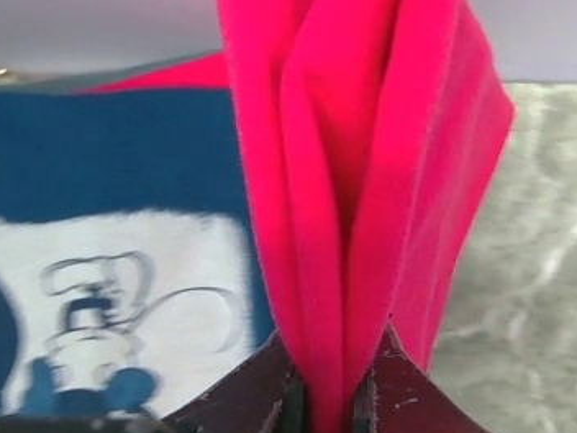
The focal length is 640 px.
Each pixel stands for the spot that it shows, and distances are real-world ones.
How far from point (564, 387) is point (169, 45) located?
30.6 cm

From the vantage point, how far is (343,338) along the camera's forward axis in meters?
0.101

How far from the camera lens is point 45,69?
1.400 ft

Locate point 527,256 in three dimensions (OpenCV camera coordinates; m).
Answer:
(0.145, 0.024, 0.376)

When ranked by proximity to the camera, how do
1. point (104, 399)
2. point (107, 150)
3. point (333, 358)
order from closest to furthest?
point (333, 358) < point (104, 399) < point (107, 150)

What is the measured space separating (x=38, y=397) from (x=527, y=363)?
0.262m

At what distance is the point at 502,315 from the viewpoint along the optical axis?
1.218 ft

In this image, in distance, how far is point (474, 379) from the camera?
366 millimetres

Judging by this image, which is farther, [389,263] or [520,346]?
[520,346]

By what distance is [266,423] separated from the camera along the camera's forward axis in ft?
0.253

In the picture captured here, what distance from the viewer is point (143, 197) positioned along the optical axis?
0.326m

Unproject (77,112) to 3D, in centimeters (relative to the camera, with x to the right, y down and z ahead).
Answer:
(-10.4, -5.2, 33.8)

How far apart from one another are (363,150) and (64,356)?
24.5 cm

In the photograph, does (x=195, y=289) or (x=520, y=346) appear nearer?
(x=195, y=289)

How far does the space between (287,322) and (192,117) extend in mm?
254

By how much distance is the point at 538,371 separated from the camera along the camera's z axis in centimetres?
36.3

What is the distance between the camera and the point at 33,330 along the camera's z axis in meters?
0.316

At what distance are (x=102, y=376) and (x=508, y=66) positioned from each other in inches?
11.42

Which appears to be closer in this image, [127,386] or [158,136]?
[127,386]

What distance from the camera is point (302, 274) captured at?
0.100 metres

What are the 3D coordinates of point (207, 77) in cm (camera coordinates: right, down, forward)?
(-4.3, -7.5, 35.8)

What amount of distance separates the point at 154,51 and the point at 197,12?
2.20 inches

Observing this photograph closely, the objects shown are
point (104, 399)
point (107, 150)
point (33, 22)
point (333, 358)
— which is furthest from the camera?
point (33, 22)
